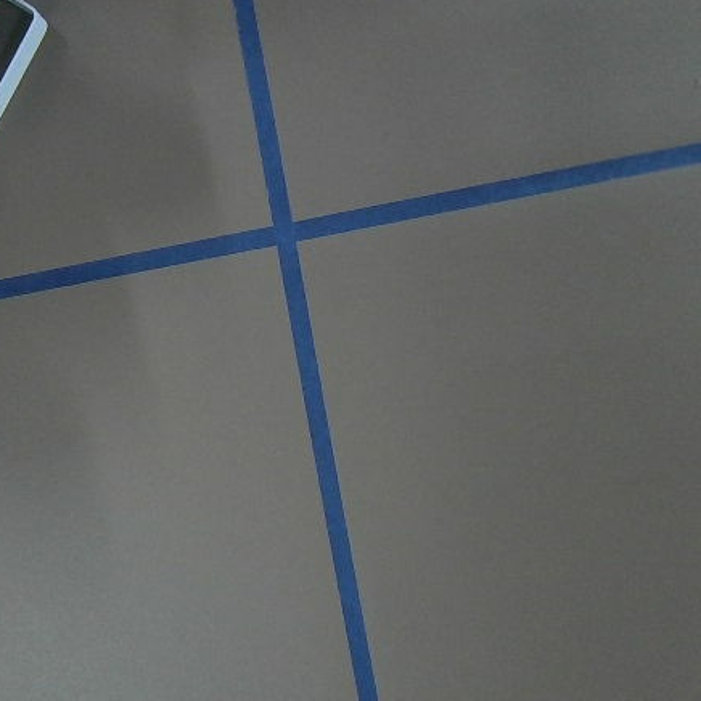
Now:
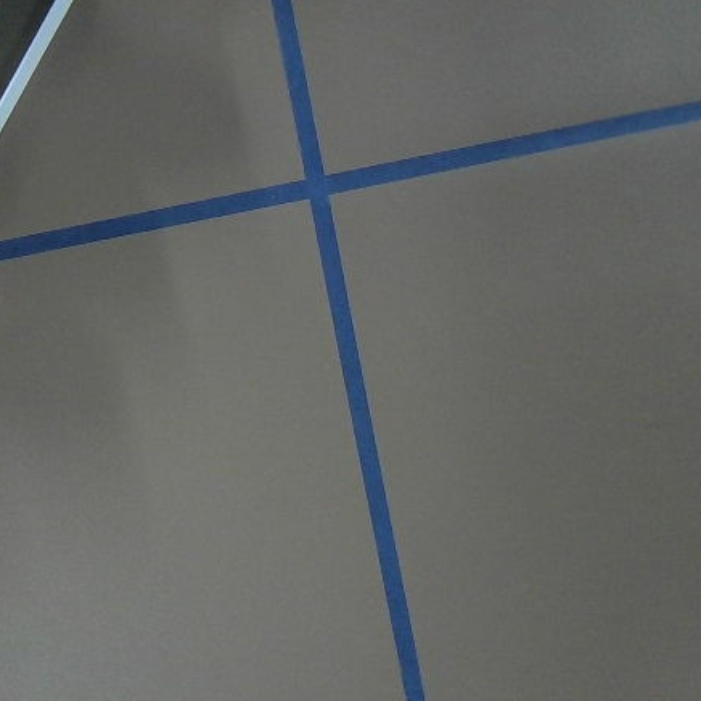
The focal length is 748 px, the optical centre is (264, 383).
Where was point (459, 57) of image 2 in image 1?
[433, 99]
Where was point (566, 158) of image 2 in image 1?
[544, 205]
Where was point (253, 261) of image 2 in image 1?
[219, 308]
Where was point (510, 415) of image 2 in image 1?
[479, 470]
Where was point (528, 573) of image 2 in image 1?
[494, 629]
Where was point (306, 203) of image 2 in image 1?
[273, 249]
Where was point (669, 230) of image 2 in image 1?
[652, 282]
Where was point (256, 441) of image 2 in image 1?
[220, 489]
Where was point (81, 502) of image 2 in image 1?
[47, 544]
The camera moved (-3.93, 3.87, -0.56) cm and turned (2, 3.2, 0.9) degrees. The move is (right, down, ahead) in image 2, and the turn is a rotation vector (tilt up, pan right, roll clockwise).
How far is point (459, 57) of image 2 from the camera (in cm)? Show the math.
In image 1: (433, 99)
Lens distortion: small
Without the rotation = (433, 99) rotated by (-2, -3.2, -0.9) degrees = (384, 129)
Shift in x = 384 - 459 = -75 px
Pixels from centre = 384 - 264 = 120 px
Depth = (focal length * move right - pixels from centre * move ahead) / shift = (748 * (-3.93) - 120 * (-0.56)) / (-75) = (-2939.64 - (-67.2)) / (-75) = -2872.44 / (-75) = 38.3 cm
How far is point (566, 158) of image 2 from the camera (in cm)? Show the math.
In image 1: (544, 205)
Lens distortion: small
Without the rotation = (544, 205) rotated by (-2, -3.2, -0.9) degrees = (493, 232)
Shift in y = 232 - 158 = 74 px
Pixels from centre = 232 - 383 = -151 px
Depth = (focal length * move down - pixels from centre * move ahead) / shift = (748 * 3.87 - (-151) * (-0.56)) / 74 = (2894.76 - 84.56) / 74 = 2810.2 / 74 = 38.0 cm
